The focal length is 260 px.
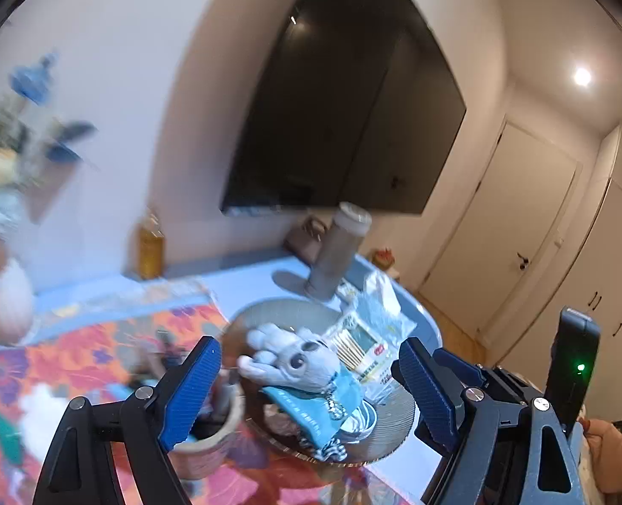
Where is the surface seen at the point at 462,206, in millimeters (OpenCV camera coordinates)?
(1417, -452, 2143)

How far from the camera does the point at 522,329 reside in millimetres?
1632

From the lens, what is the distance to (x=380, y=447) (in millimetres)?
237

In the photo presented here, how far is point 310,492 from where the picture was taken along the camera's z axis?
20.0 centimetres

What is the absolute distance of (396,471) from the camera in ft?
0.82

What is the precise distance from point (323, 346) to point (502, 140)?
2671 millimetres

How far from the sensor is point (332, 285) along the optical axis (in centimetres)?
53.0

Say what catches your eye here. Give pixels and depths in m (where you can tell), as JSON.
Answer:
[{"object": "flowered cloth", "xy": [76, 359]}, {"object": "light blue pack", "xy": [315, 402], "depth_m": 0.254}, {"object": "round glass tray", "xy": [268, 313]}, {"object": "grey plush toy", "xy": [293, 361], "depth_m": 0.271}]

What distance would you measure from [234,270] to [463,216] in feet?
8.05

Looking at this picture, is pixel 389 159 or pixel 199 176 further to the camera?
pixel 389 159

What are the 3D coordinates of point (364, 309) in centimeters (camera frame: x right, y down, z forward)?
(10.4, 10.9, 49.0)

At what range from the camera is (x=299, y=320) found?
0.42 meters

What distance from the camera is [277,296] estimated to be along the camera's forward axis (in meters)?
0.51

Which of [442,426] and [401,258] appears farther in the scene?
[401,258]

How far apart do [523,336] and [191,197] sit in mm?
2176

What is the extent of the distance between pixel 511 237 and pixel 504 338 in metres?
0.95

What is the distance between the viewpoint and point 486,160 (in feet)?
6.51
